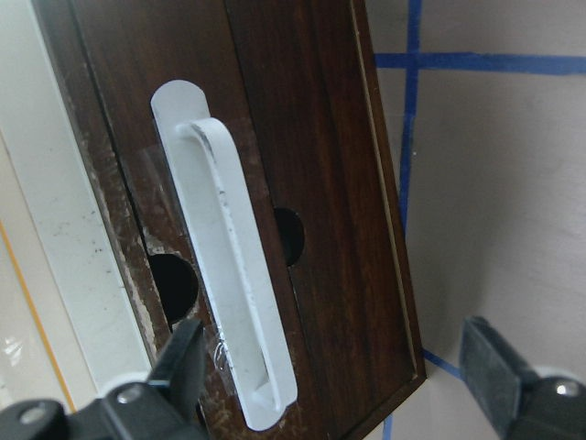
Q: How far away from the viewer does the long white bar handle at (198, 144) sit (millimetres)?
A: About 208 mm
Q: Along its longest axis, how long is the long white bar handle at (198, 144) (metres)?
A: About 0.203 m
